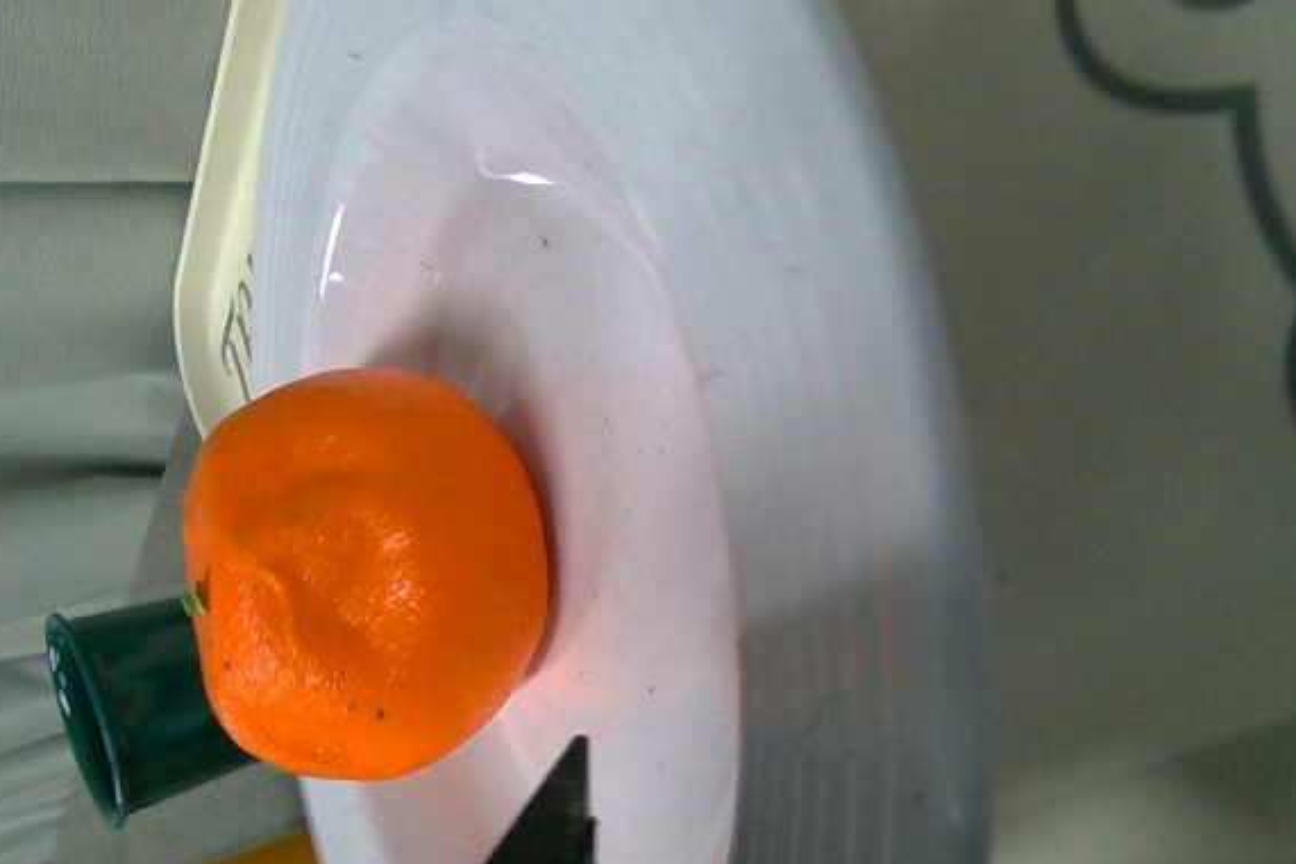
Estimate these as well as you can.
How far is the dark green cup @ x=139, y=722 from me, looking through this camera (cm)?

29.5 cm

